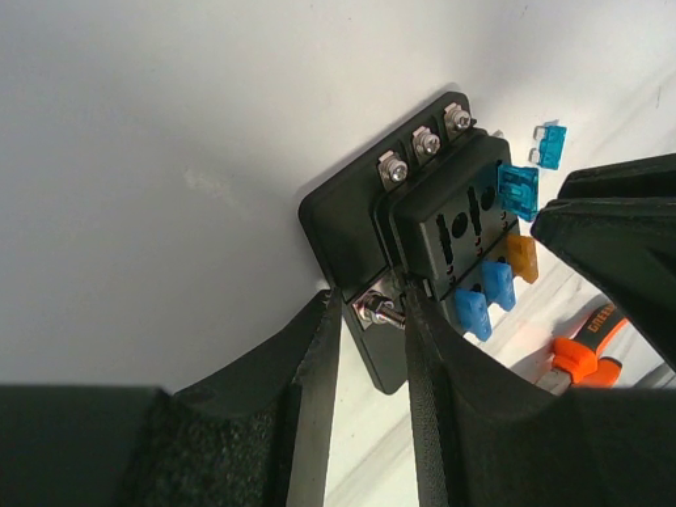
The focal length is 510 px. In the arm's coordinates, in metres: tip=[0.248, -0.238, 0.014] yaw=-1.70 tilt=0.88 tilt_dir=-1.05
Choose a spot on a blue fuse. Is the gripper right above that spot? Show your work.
Blue fuse: at (516, 181)
Where the gripper would land: (345, 292)
Gap right in the picture ≈ 0.051 m
Gap up in the picture ≈ 0.029 m
Picture right, in the arm's axes = (cos(yaw), sin(yaw)) = (cos(-1.70), sin(-1.70)) = (-0.129, -0.992)
Picture up, in the arm's axes = (-sin(yaw), cos(yaw)) = (0.992, -0.129)
Move = gap right · picture right + gap up · picture up = 0.051 · (-0.129, -0.992) + 0.029 · (0.992, -0.129) = (0.022, -0.054) m
New position = tip + move = (0.248, -0.238) + (0.022, -0.054) = (0.270, -0.292) m
Length of the move = √(0.022² + (-0.054)²) = 0.058 m
Lined up (within 0.02 m)? 0.058 ≥ 0.02, so no
